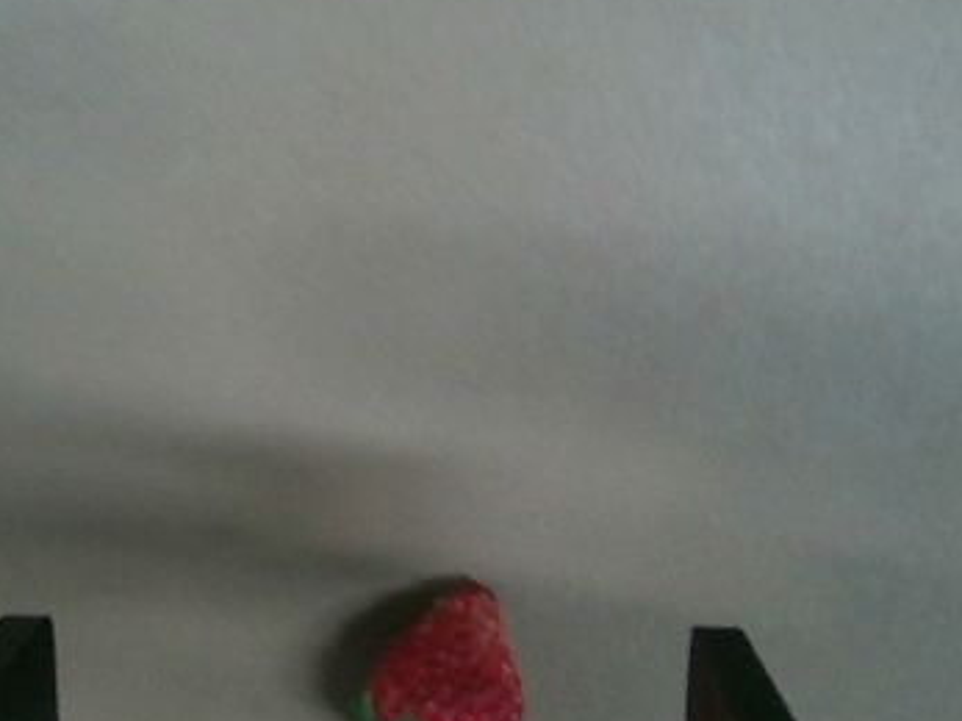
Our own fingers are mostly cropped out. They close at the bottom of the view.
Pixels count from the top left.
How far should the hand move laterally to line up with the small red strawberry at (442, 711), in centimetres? right by 1 cm
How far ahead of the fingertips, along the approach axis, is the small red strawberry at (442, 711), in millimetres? 24 mm
